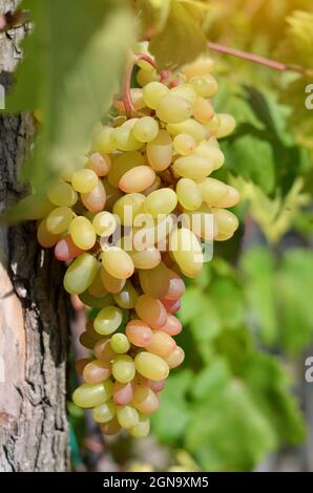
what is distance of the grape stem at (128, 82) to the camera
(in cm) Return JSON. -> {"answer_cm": 72.2}
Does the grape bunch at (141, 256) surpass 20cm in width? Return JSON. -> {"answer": false}
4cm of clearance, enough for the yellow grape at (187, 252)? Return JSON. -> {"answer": true}
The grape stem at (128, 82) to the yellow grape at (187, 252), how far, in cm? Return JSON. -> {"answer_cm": 10.7}
